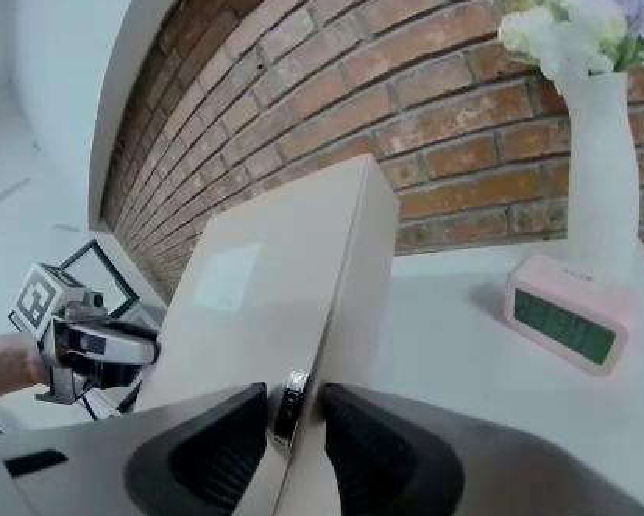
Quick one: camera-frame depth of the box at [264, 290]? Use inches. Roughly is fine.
6 in.

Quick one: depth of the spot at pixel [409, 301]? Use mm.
363 mm.

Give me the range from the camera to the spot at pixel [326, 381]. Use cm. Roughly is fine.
11 cm.

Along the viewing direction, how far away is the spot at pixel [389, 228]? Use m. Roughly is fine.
0.16 m.

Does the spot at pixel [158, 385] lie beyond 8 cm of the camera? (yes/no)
Yes.

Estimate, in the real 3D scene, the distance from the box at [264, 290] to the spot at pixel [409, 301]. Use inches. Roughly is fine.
11 in.

